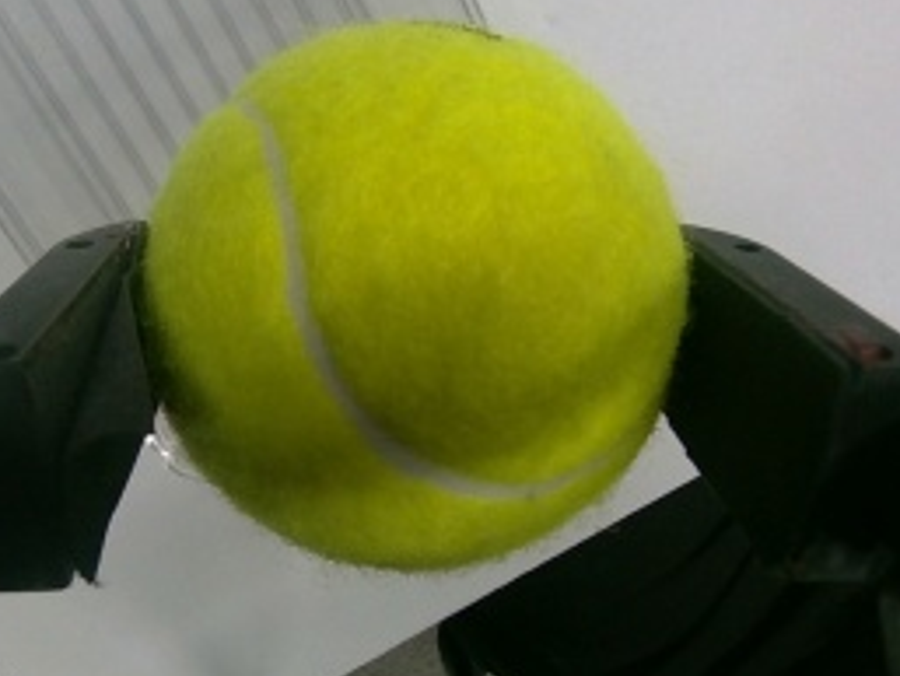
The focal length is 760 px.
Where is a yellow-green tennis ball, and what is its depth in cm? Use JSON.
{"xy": [414, 257], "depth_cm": 6.4}
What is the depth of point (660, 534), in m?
0.340
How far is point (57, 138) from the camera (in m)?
0.206
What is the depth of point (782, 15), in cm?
23.6
